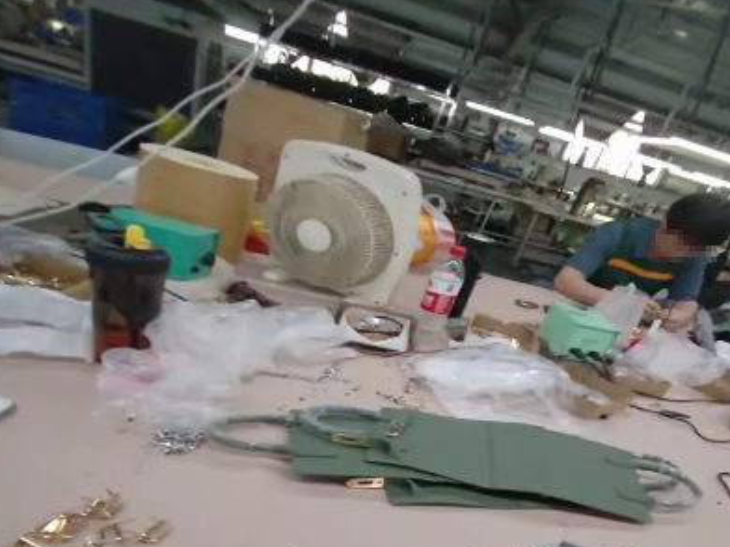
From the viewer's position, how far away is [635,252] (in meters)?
2.002

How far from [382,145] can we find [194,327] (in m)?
4.498

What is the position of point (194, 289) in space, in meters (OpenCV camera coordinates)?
(-0.298, 0.048, 1.152)

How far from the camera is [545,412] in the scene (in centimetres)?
85.5

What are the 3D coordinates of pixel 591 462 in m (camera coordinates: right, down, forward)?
(0.301, 0.328, 0.697)

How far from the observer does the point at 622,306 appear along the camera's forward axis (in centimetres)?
119.3

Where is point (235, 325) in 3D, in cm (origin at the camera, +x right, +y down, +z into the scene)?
(-17.6, 10.0, 85.9)

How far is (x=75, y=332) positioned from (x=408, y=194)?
0.631m

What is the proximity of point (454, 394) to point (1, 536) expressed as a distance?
0.582 meters

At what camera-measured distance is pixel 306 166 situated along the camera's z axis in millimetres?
1239

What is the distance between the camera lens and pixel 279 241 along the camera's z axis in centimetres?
129.3

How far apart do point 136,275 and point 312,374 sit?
28.2 cm

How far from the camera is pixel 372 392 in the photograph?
0.862 meters

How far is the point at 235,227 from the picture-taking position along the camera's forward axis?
1.367 metres

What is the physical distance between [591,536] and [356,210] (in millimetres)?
852

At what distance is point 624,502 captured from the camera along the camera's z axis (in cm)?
61.7

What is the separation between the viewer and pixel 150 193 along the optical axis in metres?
1.298
